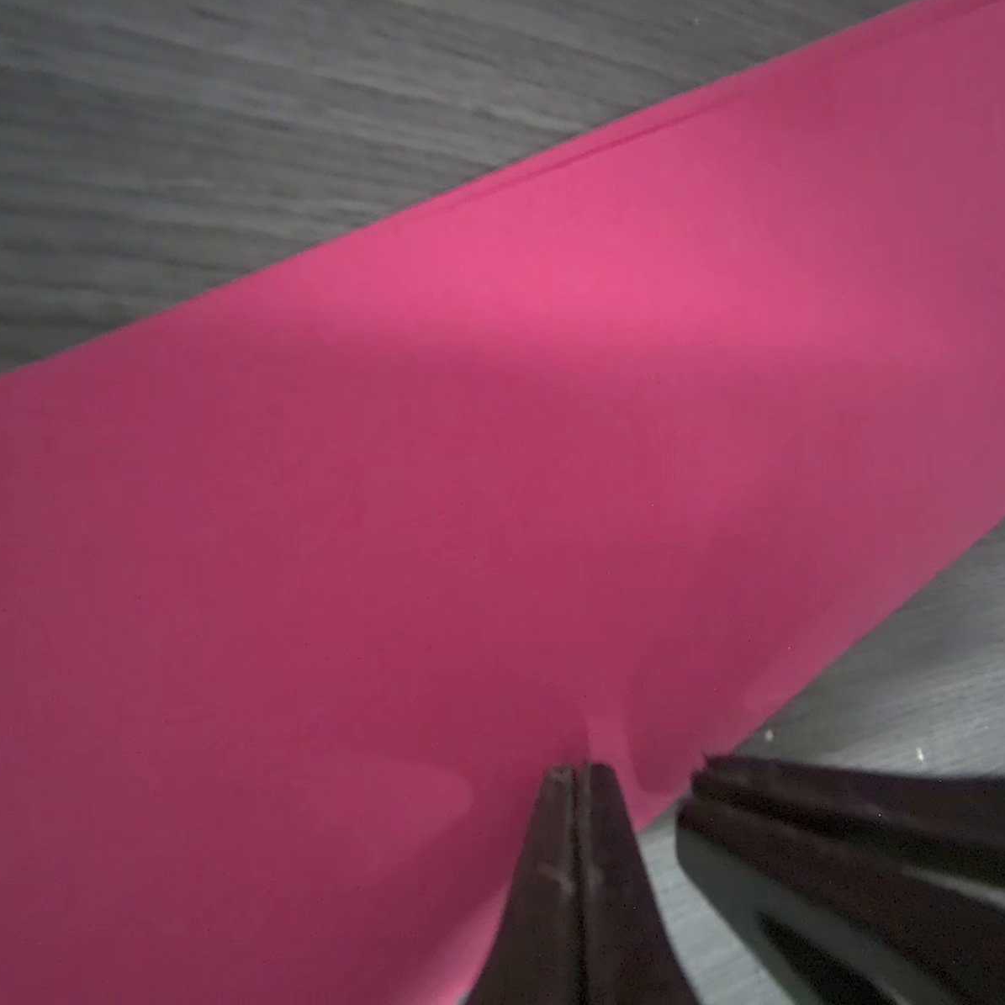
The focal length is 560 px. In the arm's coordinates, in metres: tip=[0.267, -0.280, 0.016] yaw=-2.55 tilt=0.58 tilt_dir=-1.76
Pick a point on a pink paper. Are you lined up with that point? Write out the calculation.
Pink paper: pixel (196, 621)
Spot straight below the gripper: (564, 800)
Error right in the image: about -0.052 m
Error up in the image: about 0.036 m
Image right, in the arm's axes = (cos(yaw), sin(yaw)) = (cos(-2.55), sin(-2.55)) = (-0.830, -0.558)
Image up, in the arm's axes = (-sin(yaw), cos(yaw)) = (0.558, -0.830)
Move = error right * image right + error up * image up = -0.052 * (-0.830, -0.558) + 0.036 * (0.558, -0.830) = (0.063, -0.001) m
Goal = tip + move = (0.267, -0.280) + (0.063, -0.001) = (0.330, -0.281) m
Length of the move = sqrt(0.063^2 + (-0.001)^2) = 0.063 m
Lined up (within 0.02 m)? 0.063 >= 0.02, so no
